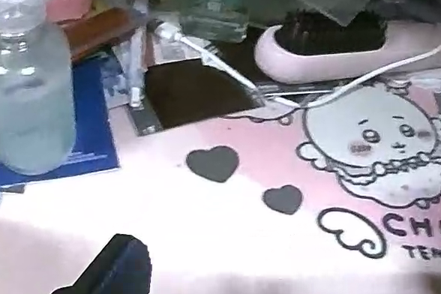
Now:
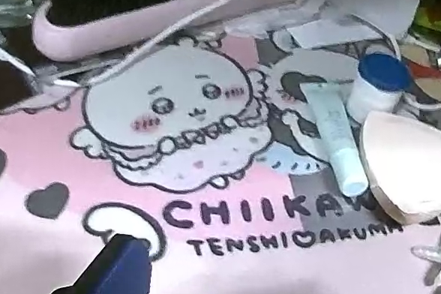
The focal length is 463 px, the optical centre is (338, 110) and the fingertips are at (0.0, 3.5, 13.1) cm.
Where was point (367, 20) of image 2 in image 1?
out of view
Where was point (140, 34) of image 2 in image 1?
[351, 72]
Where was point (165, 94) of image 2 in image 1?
[371, 126]
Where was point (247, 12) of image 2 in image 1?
[427, 68]
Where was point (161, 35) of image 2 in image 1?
[366, 76]
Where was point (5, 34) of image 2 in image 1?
[216, 45]
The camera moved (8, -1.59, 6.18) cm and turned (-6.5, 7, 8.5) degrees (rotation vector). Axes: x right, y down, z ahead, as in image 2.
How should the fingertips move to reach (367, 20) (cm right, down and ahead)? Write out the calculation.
In image 1: out of view, so can't triangulate
Estimated depth: about 34.1 cm
Right of the camera = (x - centre x) * depth / focal length = (367 - 338) * 34.1 / 463 = 2.1 cm
Down from the camera = (y - centre y) * depth / focal length = (20 - 110) * 34.1 / 463 = -6.6 cm
From the fingertips = (right, down, depth) - fingertips = (2.1, -6.6, 34.1) - (0.0, 3.5, 13.1) = (2.1, -10.1, 21.0) cm
Between the fingers? no
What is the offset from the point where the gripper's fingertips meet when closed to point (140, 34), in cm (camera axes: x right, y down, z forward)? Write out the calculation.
In image 1: (351, 72)
Lens distortion: too large to triangulate
Estimated depth: about 25.3 cm
Right of the camera: about -11.7 cm
Down from the camera: about -4.5 cm
From the fingertips = (right, down, depth) - fingertips = (-11.7, -4.5, 25.3) - (0.0, 3.5, 13.1) = (-11.7, -8.0, 12.2) cm
Between the fingers? no
